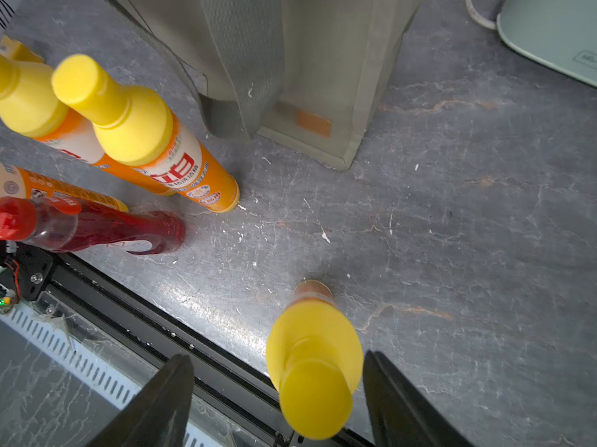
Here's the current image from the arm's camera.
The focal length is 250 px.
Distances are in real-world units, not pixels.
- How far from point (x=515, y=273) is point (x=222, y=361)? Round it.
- ~38cm
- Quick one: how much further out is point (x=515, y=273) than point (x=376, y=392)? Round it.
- ~24cm
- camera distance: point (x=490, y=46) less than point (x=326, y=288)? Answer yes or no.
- No
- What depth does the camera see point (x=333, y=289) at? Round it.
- ~34cm
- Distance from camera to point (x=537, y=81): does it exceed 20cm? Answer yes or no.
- Yes
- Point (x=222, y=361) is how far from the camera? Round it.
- ~33cm
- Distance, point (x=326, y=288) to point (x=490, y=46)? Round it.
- ~39cm
